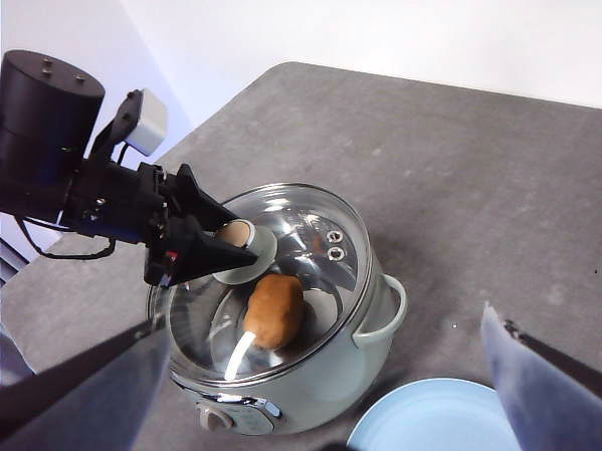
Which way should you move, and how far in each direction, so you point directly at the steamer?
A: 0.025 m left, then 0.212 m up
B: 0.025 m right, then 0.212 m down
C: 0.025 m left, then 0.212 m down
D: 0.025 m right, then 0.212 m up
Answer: C
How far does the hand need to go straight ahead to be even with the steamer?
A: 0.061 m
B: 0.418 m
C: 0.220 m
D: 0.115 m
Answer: C
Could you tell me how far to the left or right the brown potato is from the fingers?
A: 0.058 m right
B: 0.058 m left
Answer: B
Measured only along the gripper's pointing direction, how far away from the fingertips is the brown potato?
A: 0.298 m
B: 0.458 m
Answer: A
